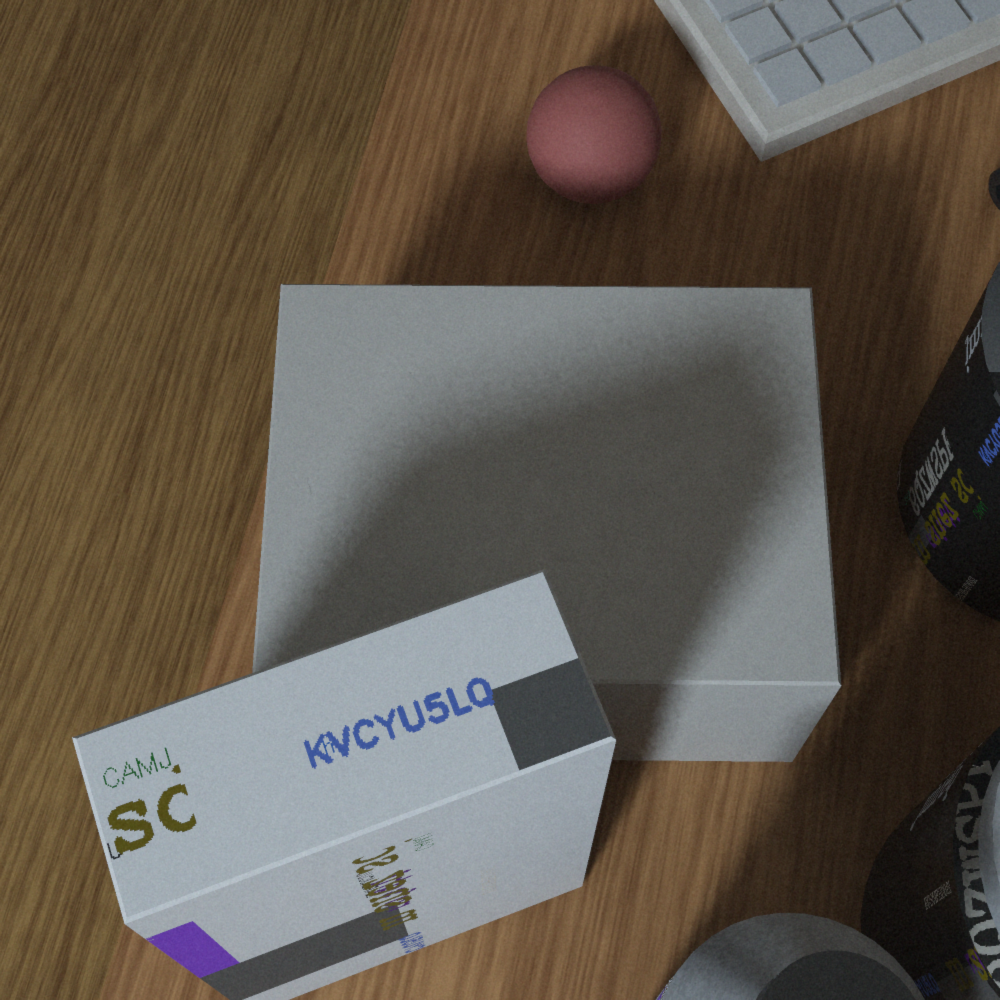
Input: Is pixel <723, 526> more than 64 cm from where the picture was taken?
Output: no
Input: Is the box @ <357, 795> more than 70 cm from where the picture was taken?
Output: no
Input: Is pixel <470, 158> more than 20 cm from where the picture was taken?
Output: yes
